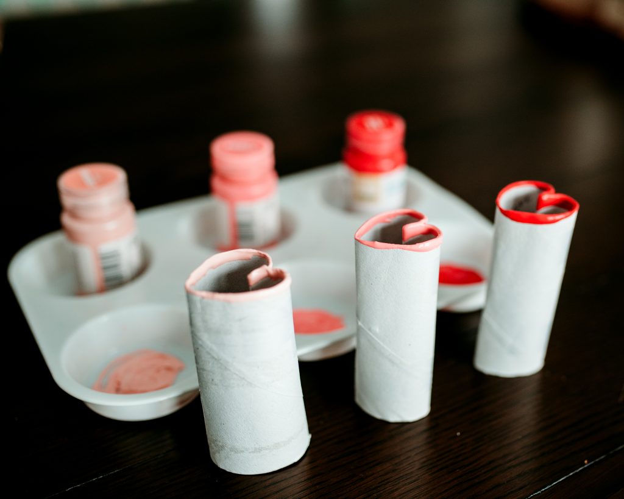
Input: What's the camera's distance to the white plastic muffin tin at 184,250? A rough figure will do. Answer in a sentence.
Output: Relative to the camera, the white plastic muffin tin at 184,250 sits at a depth of 60 centimeters.
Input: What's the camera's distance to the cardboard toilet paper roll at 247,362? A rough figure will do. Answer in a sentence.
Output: Relative to the camera, the cardboard toilet paper roll at 247,362 sits at a depth of 45 centimeters.
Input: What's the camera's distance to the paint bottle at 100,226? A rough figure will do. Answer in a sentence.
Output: Relative to the camera, the paint bottle at 100,226 sits at a depth of 56 centimeters.
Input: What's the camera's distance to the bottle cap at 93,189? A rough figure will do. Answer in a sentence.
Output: Relative to the camera, the bottle cap at 93,189 sits at a depth of 56 centimeters.
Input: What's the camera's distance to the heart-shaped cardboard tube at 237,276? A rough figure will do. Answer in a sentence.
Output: Relative to the camera, the heart-shaped cardboard tube at 237,276 sits at a depth of 46 centimeters.
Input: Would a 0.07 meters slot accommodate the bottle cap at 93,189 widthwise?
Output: Yes.
